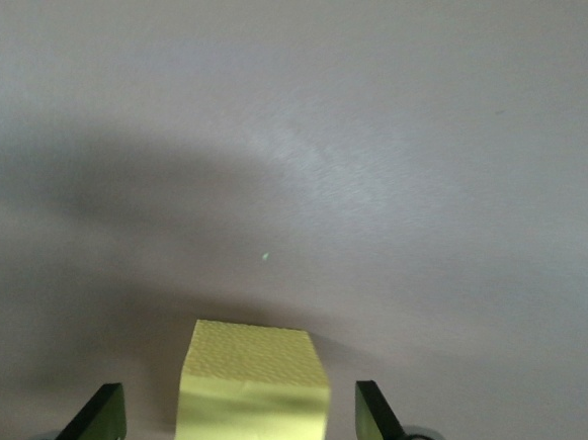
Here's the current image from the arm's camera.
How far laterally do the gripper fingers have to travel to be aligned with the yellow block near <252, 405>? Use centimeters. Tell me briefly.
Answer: Best guess: 0.5 cm to the right.
